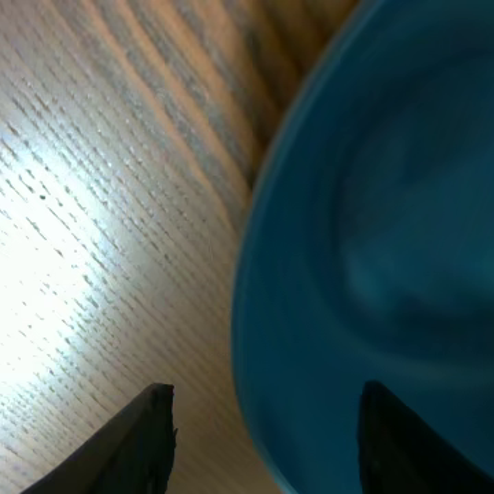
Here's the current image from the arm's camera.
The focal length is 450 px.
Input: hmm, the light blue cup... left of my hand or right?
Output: right
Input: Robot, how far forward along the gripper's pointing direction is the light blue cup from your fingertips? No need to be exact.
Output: ~6cm
